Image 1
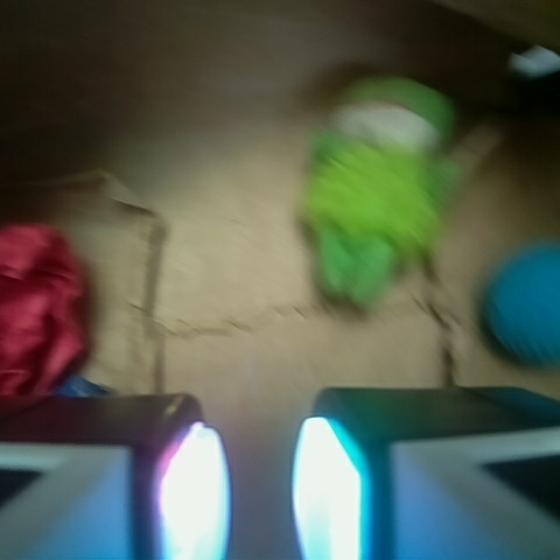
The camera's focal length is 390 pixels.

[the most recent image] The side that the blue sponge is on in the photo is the right.
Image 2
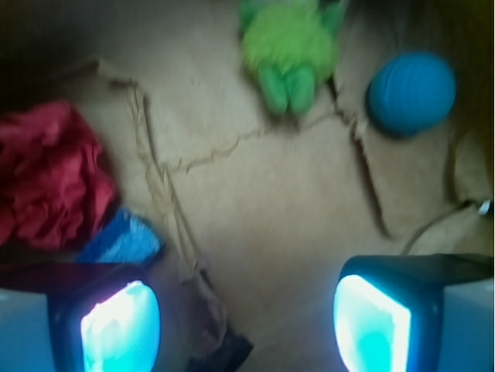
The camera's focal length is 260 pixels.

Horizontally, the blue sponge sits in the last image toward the left.
